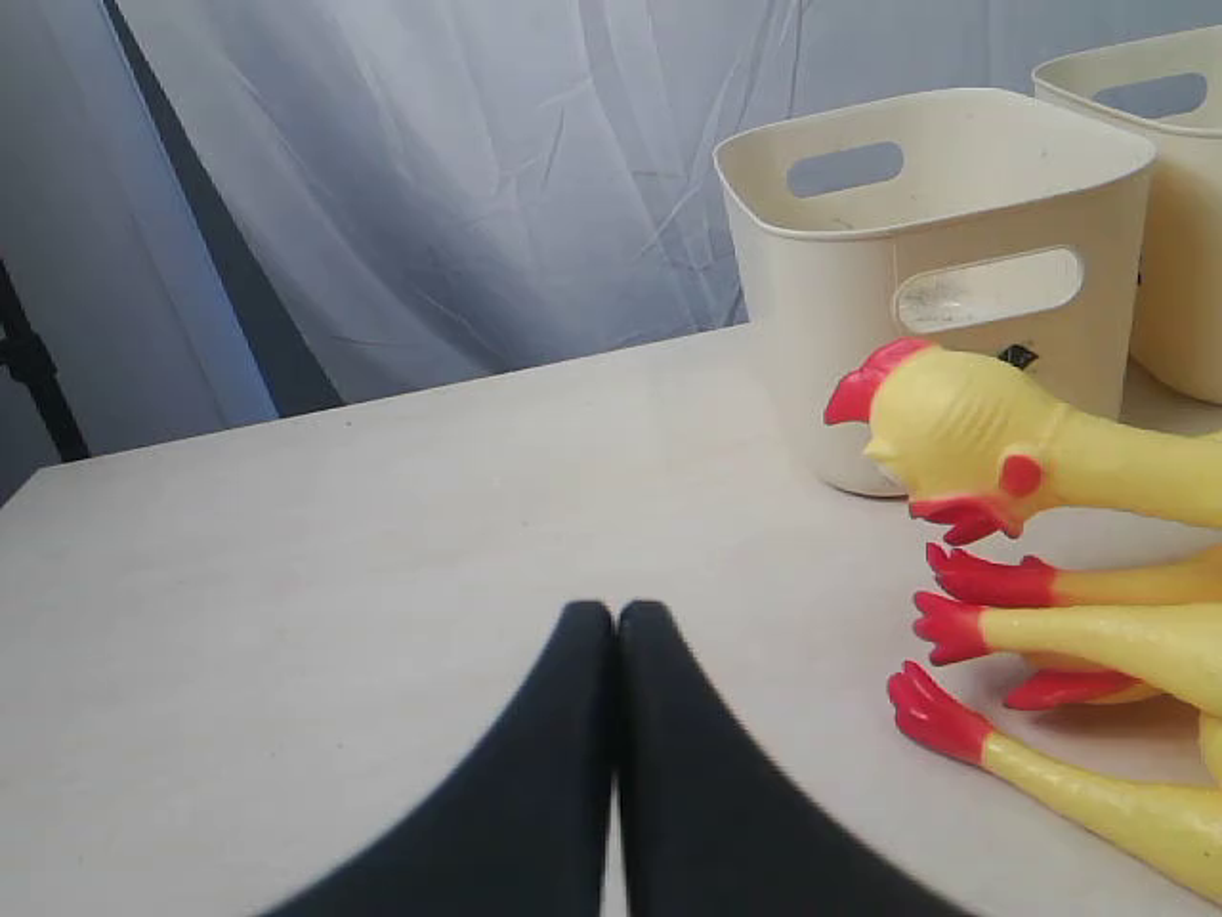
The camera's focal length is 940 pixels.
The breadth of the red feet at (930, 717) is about 2.0cm.
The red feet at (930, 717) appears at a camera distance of 32.2cm.
